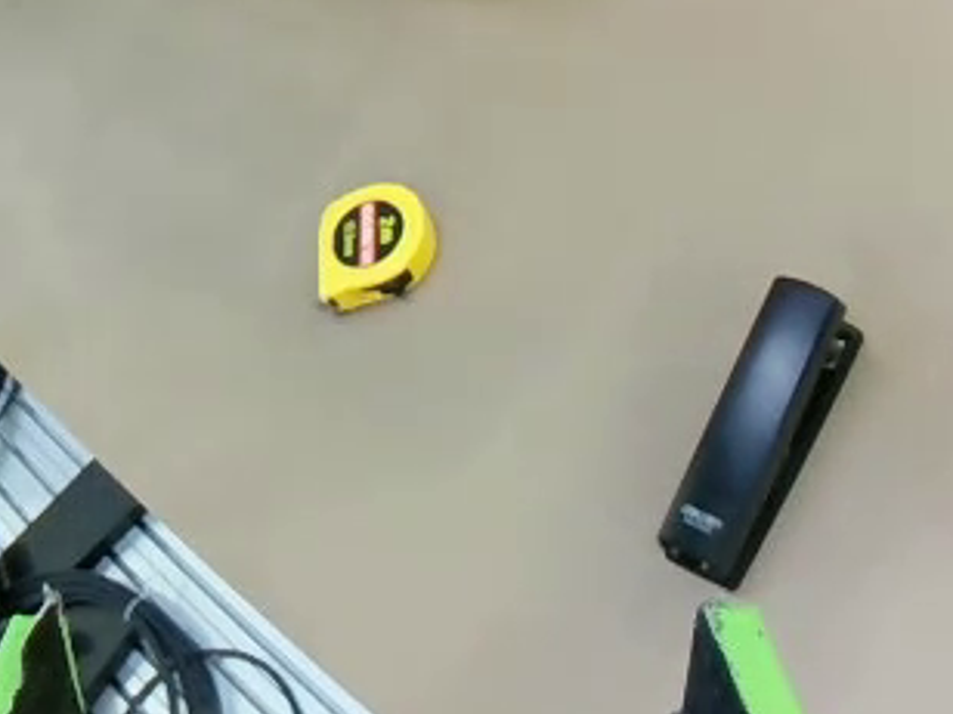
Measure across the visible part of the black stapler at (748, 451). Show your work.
Real size ~ 11.3 cm
Opposite edges: (691, 566), (828, 292)
Size in pixels = sqrt((828 - 691)**2 + (566 - 292)**2) = 306 px
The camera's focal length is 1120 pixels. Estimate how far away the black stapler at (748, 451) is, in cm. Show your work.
Depth = focal length * real size / size in pixels = 1120 * 11.3 / 306 = 41.4 cm
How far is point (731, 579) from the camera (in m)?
0.40
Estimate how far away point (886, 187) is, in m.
0.46
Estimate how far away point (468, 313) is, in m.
0.53
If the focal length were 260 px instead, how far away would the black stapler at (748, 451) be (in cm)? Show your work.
Depth = focal length * real size / size in pixels = 260 * 11.3 / 306 = 9.6 cm
